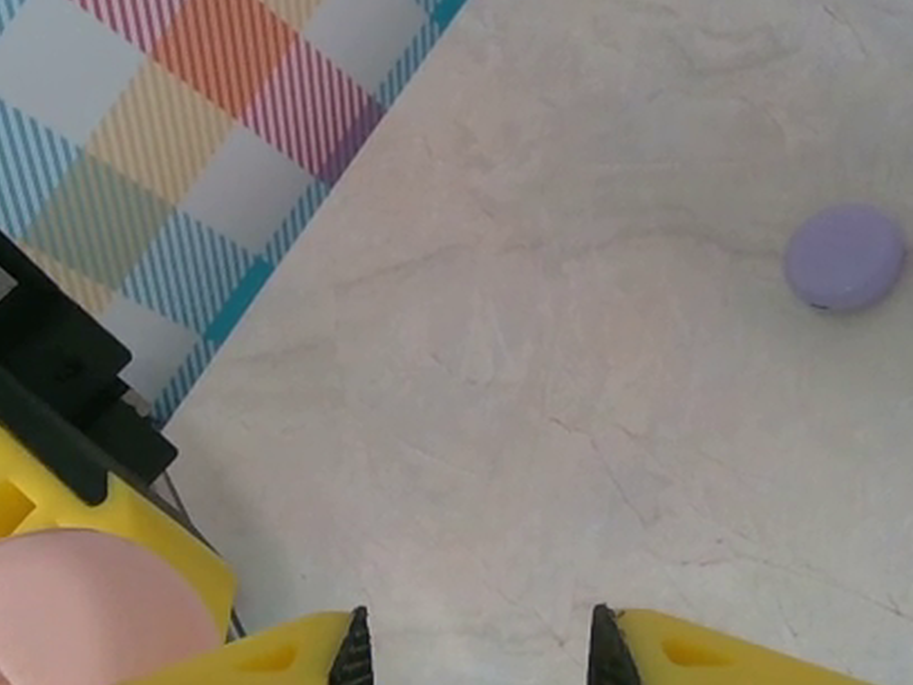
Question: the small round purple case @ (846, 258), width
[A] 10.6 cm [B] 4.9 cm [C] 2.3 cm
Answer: B

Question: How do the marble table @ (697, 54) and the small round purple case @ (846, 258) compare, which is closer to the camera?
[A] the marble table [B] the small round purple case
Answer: B

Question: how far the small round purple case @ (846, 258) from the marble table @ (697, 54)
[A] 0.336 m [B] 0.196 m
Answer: B

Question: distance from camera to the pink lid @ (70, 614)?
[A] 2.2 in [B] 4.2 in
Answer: B

